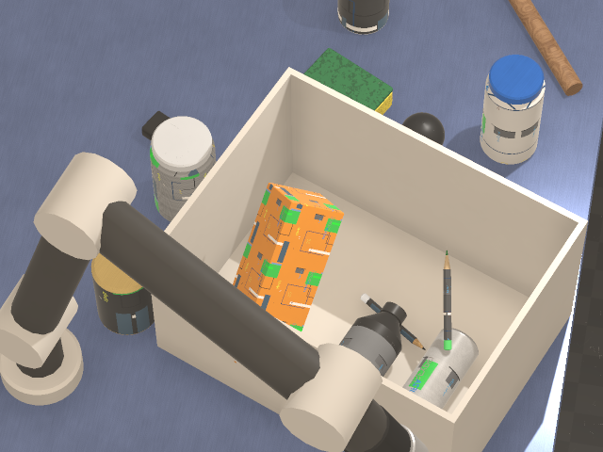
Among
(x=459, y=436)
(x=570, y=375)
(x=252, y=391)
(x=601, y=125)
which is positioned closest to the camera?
(x=459, y=436)

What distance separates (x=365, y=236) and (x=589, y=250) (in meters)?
0.887

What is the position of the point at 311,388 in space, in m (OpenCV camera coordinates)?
(0.010, 0.162, 2.476)

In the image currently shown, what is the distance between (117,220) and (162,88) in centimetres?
67.5

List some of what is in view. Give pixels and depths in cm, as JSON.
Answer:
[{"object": "pencil", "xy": [447, 304], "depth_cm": 290.7}]

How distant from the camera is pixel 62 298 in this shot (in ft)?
8.934

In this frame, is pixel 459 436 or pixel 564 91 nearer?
pixel 459 436

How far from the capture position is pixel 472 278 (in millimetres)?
3026

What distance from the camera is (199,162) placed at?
295.8cm

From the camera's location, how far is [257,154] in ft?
9.683

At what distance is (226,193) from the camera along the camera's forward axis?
291.7 cm

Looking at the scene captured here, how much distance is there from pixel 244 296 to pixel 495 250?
536mm

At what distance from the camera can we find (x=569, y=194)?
309.0 cm

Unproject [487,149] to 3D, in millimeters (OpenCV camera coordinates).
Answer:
(232, -96, 3101)

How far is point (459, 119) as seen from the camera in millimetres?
3148

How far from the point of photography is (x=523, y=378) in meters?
2.922

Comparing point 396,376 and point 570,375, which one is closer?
point 396,376

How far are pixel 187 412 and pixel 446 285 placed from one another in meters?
0.340
